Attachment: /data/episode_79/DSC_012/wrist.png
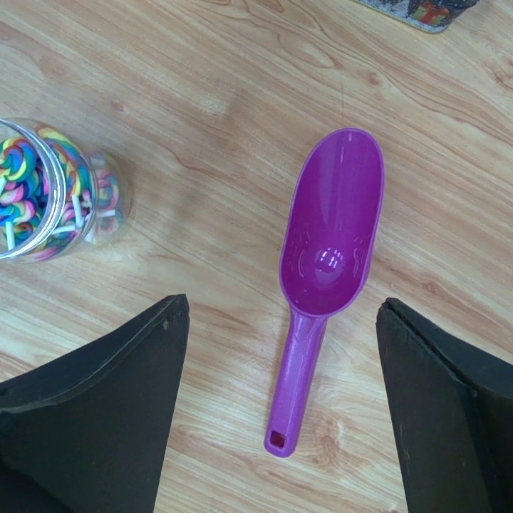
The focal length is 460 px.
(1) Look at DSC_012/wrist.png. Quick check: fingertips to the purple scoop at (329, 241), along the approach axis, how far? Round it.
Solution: 0.13 meters ahead.
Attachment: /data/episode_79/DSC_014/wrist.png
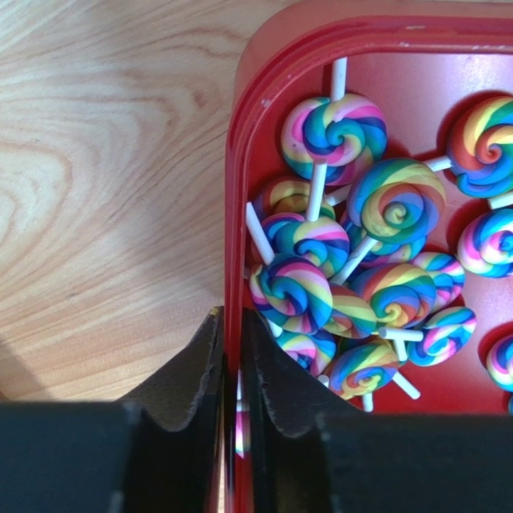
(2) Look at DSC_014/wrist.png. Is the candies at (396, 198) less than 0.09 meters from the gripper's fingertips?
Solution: Yes.
